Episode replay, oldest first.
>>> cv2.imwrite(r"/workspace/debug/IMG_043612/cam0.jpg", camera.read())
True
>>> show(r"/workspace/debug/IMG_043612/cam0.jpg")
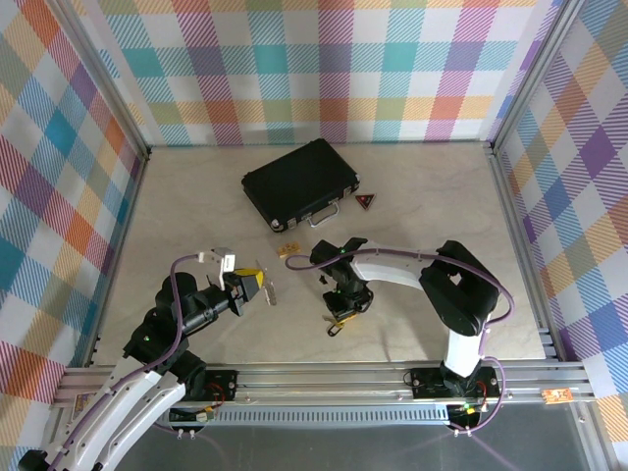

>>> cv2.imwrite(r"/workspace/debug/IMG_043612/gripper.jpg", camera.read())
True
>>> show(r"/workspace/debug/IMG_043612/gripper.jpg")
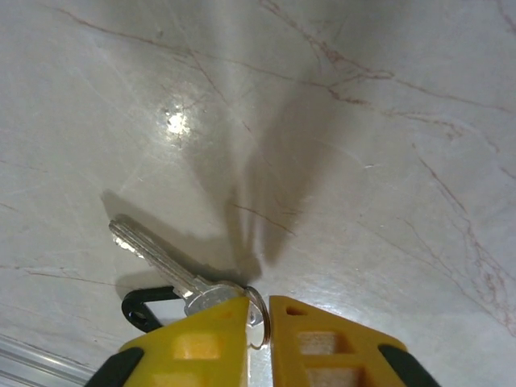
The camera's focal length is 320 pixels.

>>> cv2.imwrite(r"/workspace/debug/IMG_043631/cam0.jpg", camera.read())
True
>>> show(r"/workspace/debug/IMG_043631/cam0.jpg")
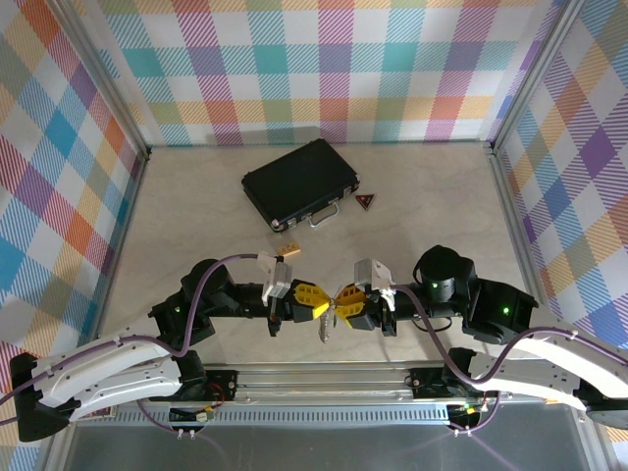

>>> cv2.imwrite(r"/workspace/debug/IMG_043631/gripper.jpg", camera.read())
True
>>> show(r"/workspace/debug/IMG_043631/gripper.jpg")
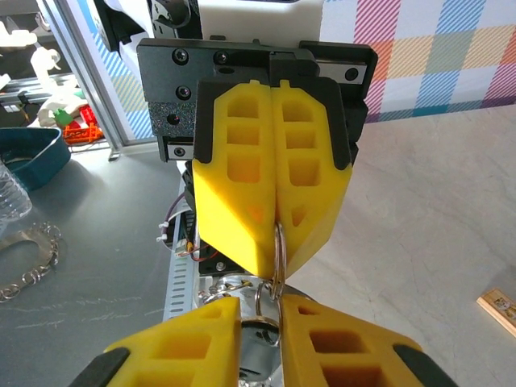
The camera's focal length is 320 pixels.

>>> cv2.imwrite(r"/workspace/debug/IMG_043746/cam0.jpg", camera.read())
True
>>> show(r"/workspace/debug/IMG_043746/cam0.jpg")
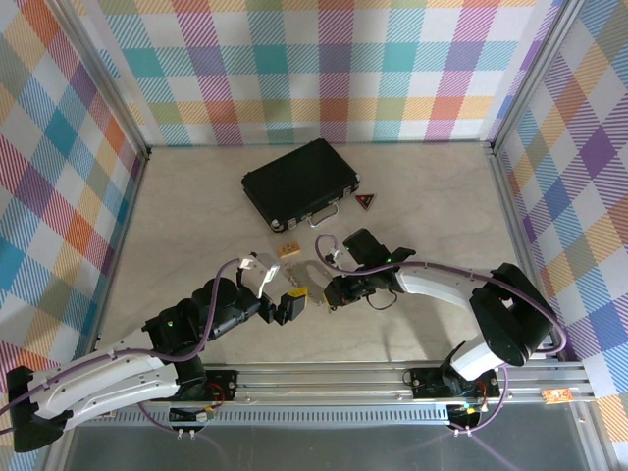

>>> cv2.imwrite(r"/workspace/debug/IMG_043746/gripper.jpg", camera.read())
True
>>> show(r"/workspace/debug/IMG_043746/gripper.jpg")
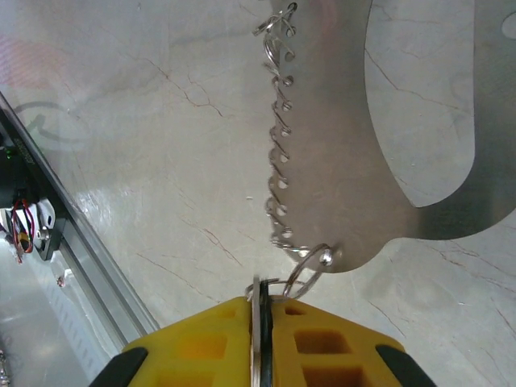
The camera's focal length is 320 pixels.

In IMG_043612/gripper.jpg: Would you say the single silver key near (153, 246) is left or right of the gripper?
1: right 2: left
2: left
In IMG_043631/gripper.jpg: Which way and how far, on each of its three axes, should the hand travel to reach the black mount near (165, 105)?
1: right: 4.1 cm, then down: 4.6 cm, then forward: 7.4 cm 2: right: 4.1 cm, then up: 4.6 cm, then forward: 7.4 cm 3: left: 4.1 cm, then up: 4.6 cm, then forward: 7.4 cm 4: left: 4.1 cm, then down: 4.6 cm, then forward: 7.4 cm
3: left: 4.1 cm, then up: 4.6 cm, then forward: 7.4 cm
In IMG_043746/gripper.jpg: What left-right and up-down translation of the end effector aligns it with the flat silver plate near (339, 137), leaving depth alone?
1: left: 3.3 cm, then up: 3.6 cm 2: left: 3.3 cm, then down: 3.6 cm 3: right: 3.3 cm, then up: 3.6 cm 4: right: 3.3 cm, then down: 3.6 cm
3: right: 3.3 cm, then up: 3.6 cm
